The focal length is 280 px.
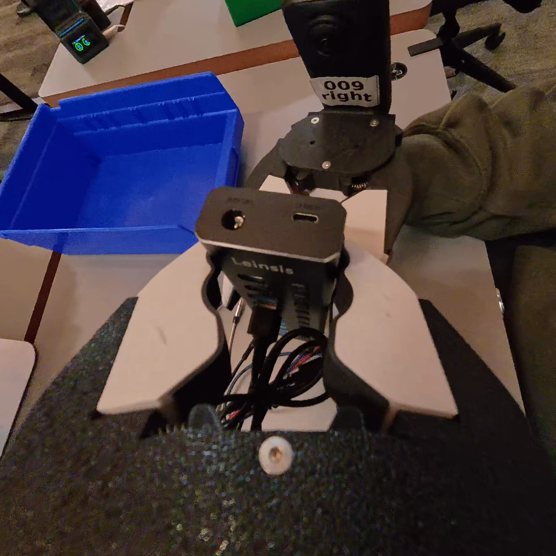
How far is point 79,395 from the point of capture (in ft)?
0.21

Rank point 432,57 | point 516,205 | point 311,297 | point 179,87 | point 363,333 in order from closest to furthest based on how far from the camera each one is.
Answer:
point 363,333
point 311,297
point 516,205
point 179,87
point 432,57

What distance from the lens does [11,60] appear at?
2.17 metres

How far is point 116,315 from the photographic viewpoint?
8.4cm

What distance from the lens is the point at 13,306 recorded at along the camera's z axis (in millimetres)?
428

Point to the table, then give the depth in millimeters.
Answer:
(449, 292), 291 millimeters

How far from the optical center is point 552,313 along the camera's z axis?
25.3 cm

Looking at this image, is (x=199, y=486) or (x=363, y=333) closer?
(x=199, y=486)

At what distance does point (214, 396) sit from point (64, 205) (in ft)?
1.62

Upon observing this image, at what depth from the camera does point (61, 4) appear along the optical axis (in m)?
0.52

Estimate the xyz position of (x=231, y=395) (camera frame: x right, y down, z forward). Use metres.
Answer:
(-0.021, 0.053, 0.130)

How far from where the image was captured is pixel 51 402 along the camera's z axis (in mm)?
62

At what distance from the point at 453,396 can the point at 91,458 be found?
0.07 meters

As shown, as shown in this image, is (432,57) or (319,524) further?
(432,57)

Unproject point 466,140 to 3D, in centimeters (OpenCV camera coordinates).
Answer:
(14.6, -10.7, 21.0)

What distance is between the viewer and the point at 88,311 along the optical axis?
1.289ft

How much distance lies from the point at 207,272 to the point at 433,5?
1046 mm

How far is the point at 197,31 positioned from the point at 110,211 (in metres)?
0.38
